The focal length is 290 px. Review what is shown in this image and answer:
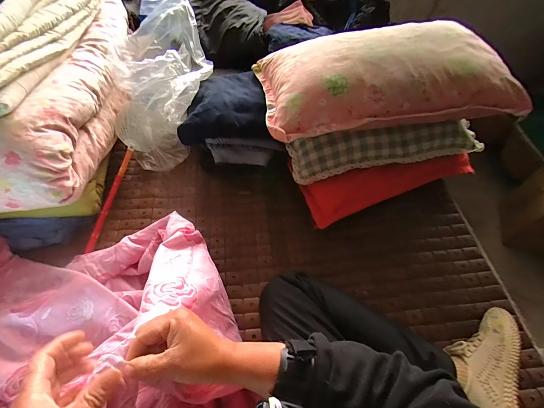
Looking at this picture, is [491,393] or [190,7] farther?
[190,7]

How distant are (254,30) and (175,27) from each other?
235 millimetres

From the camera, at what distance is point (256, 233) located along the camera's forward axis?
0.733 meters

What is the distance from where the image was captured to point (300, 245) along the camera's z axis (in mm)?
707

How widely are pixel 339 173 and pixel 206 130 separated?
35.3 centimetres

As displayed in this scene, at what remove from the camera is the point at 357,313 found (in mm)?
511

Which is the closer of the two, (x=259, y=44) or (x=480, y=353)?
(x=480, y=353)

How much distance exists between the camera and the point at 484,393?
1.584ft

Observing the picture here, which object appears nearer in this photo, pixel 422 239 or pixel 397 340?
pixel 397 340

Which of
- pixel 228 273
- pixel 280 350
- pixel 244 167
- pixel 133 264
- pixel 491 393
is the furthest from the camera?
pixel 244 167

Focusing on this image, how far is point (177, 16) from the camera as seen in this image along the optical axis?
83.0 cm

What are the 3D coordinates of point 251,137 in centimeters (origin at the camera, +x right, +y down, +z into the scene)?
(-5.3, -17.3, 75.3)

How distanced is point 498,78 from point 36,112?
3.125 feet

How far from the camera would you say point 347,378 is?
293 mm

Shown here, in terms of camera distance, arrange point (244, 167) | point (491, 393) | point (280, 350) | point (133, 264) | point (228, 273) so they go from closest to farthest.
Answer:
point (280, 350), point (491, 393), point (133, 264), point (228, 273), point (244, 167)

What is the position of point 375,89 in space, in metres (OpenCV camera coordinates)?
(0.217, -0.239, 0.605)

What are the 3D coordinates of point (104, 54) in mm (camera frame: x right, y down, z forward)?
(-463, -411, 788)

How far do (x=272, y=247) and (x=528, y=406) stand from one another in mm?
563

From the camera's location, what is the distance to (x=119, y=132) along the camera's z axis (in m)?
0.785

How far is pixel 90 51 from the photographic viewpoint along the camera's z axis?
2.484 ft

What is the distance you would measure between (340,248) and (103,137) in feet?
2.077

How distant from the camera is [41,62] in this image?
585mm

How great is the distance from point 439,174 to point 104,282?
2.877 feet
